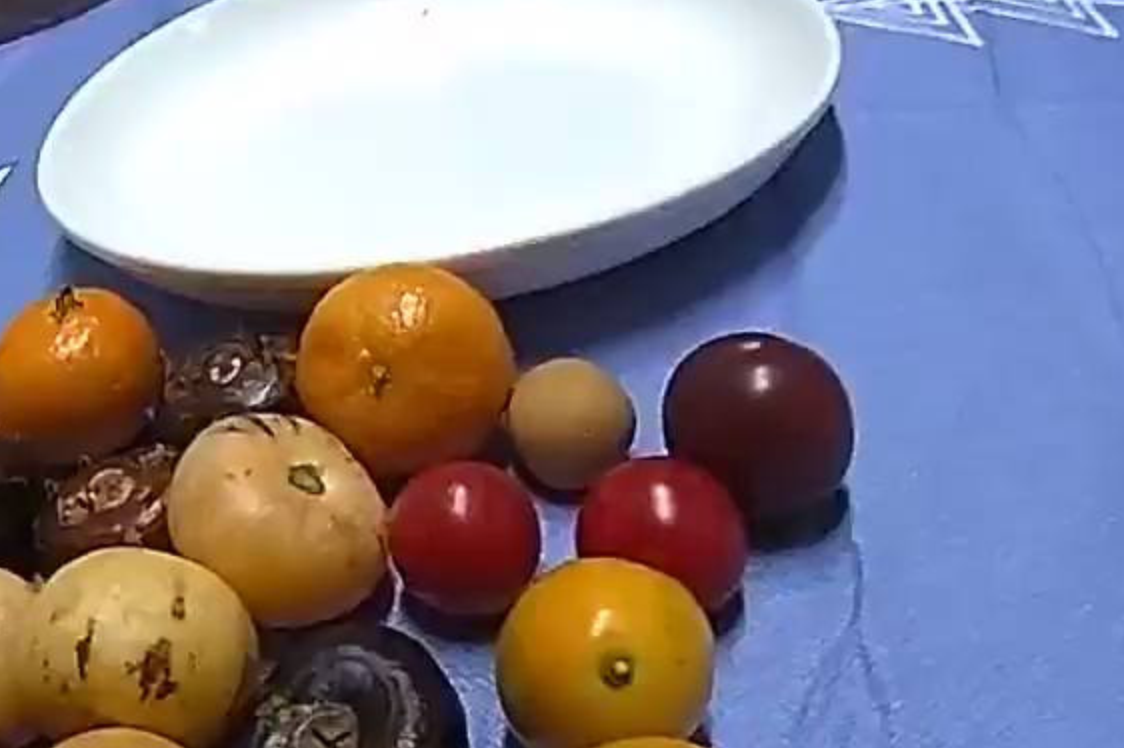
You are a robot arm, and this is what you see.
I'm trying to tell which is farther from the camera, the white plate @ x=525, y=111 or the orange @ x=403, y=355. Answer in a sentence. The farther one is the white plate.
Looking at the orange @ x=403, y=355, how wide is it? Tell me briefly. Looks like 4.7cm.
